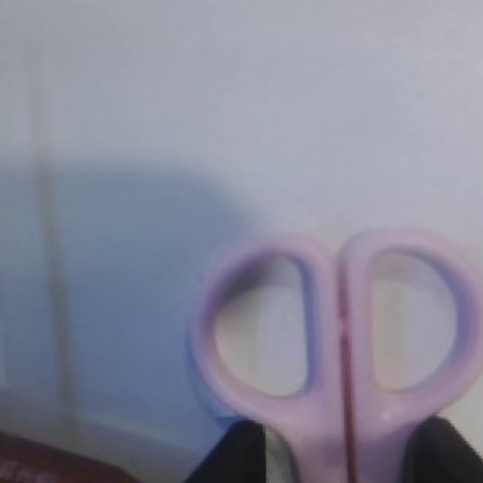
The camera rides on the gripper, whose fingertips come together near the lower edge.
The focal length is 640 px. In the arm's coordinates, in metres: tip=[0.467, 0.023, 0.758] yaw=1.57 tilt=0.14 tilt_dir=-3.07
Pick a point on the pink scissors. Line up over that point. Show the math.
Pink scissors: pixel (340, 356)
Where the gripper would land: (339, 463)
Offset right in the picture ≈ -0.001 m
Offset up in the picture ≈ 0.023 m
Picture right, in the arm's axes = (cos(yaw), sin(yaw)) = (cos(1.57), sin(1.57)) = (0.001, 1.000)
Picture up, in the arm's axes = (-sin(yaw), cos(yaw)) = (-1.000, 0.001)
Move = offset right × picture right + offset up × picture up = -0.001 × (0.001, 1.000) + 0.023 × (-1.000, 0.001) = (-0.023, -0.001) m
New position = tip + move = (0.467, 0.023) + (-0.023, -0.001) = (0.444, 0.022) m
Distance to move = √((-0.023)² + (-0.001)²) = 0.023 m
Lined up before the move (within 0.02 m)? 0.023 ≥ 0.02, so no
